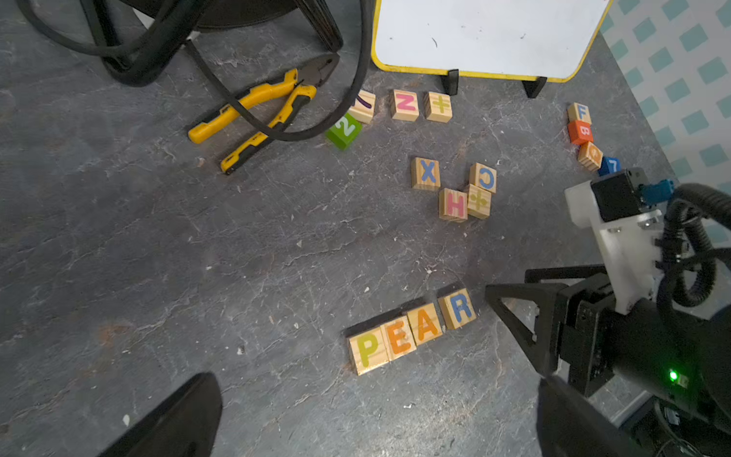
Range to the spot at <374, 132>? Approx. 0.363 m.
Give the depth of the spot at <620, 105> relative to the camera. Approx. 0.541 m.
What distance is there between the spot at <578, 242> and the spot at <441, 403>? Approx. 0.273 m.
